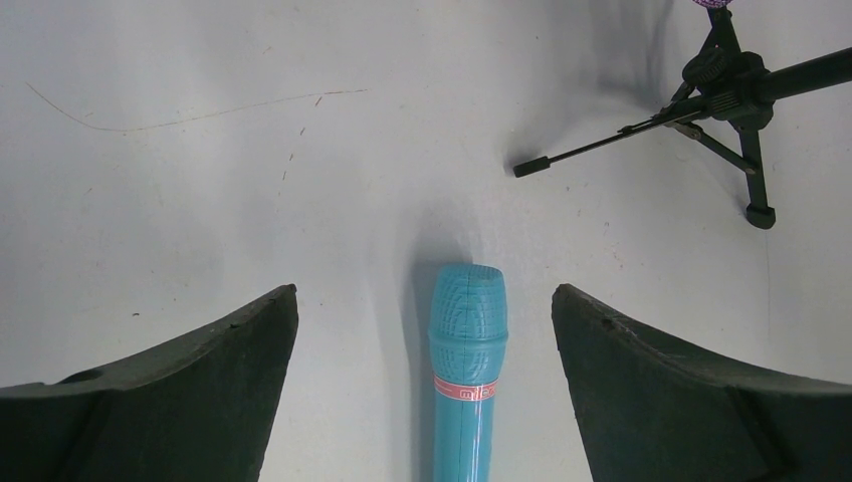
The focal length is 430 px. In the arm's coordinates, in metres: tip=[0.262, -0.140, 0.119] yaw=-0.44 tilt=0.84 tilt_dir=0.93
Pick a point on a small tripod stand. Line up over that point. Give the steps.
Small tripod stand: pixel (740, 89)
Going straight down, the gripper lands at: (386, 265)
Error right in the image ≈ 0.177 m
Error up in the image ≈ 0.093 m
Image right, in the arm's axes = (cos(yaw), sin(yaw)) = (cos(-0.44), sin(-0.44)) = (0.905, -0.426)
Image up, in the arm's axes = (-sin(yaw), cos(yaw)) = (0.426, 0.905)
Move = error right · image right + error up · image up = 0.177 · (0.905, -0.426) + 0.093 · (0.426, 0.905) = (0.200, 0.009) m
New position = tip + move = (0.262, -0.140) + (0.200, 0.009) = (0.462, -0.131) m
Length of the move = √(0.200² + 0.009²) = 0.200 m
Lined up to begin with (within 0.02 m)? 0.200 ≥ 0.02, so no
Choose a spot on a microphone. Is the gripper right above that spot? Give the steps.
Microphone: pixel (468, 333)
Going straight down, the gripper lands at: (386, 265)
Error right in the image ≈ 0.038 m
Error up in the image ≈ -0.033 m
Image right, in the arm's axes = (cos(yaw), sin(yaw)) = (cos(-0.44), sin(-0.44)) = (0.905, -0.426)
Image up, in the arm's axes = (-sin(yaw), cos(yaw)) = (0.426, 0.905)
Move = error right · image right + error up · image up = 0.038 · (0.905, -0.426) + (-0.033) · (0.426, 0.905) = (0.020, -0.046) m
New position = tip + move = (0.262, -0.140) + (0.020, -0.046) = (0.282, -0.186) m
Length of the move = √(0.020² + (-0.046)²) = 0.050 m
Lined up (within 0.02 m)? 0.050 ≥ 0.02, so no
